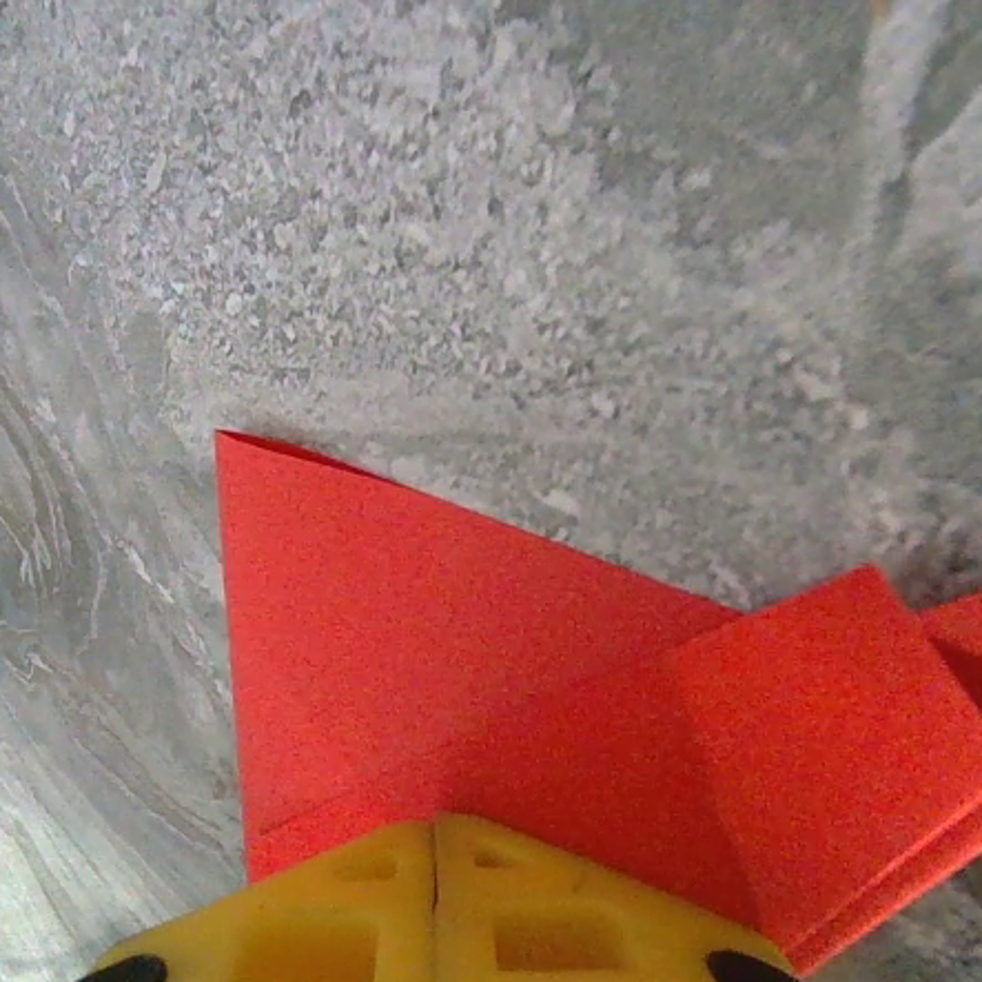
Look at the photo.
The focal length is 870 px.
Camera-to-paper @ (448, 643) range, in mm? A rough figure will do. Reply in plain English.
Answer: The camera is separated from the paper @ (448, 643) by 85 mm.
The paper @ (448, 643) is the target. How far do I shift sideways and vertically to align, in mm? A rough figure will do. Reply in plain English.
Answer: To aim the arm at the paper @ (448, 643), jog it 1 mm right and 26 mm up.
